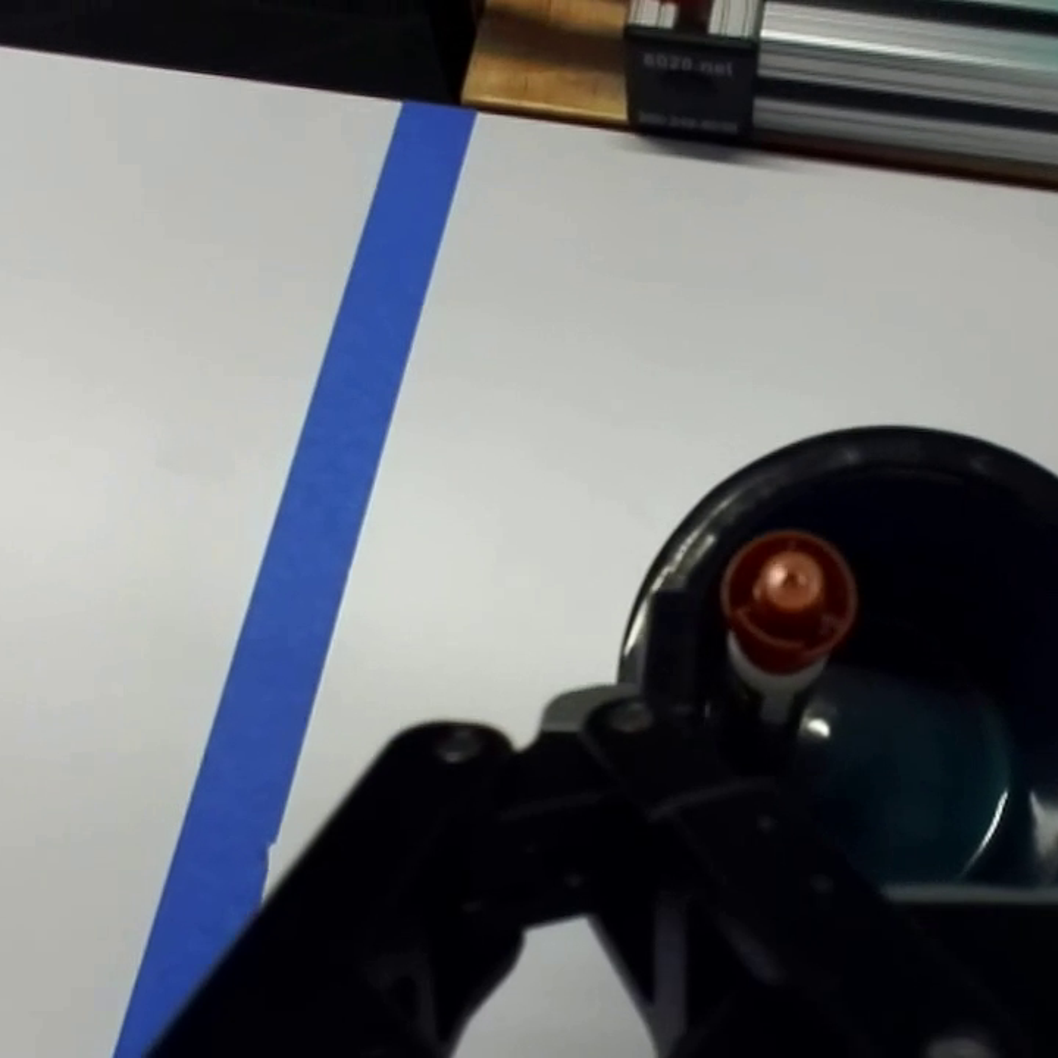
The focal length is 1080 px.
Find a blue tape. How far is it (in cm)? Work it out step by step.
Location: (241, 791)
Edges: (257, 574), (342, 599)
Size in pixels = √((342 − 257)² + (599 − 574)²) = 89 px
Real size ≈ 2.4 cm
Distance from the camera = focal length × real size / size in pixels = 1080 × 2.4 / 89 = 29.1 cm
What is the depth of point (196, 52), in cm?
34.6
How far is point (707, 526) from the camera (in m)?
0.197
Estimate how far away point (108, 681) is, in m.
0.277
